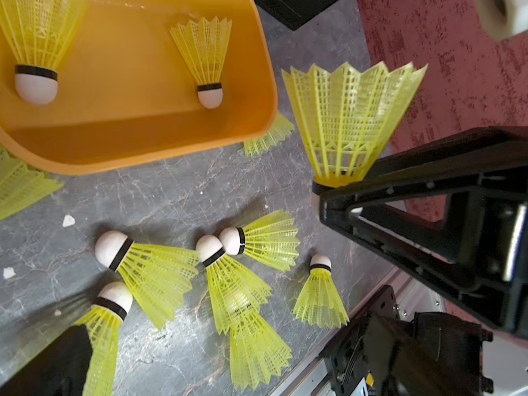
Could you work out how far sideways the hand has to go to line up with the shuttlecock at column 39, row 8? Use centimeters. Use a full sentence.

Measured left/right from the fingertips, the shuttlecock at column 39, row 8 sits 12.6 cm left.

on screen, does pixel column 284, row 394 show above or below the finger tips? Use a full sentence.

In the shot, pixel column 284, row 394 is below the finger tips.

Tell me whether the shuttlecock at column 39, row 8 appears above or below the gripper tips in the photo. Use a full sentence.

The shuttlecock at column 39, row 8 appears above the gripper tips in the photo.

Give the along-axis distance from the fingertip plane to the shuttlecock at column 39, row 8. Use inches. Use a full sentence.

The approach-axis offset between the TCP and the shuttlecock at column 39, row 8 is 6.1 in.

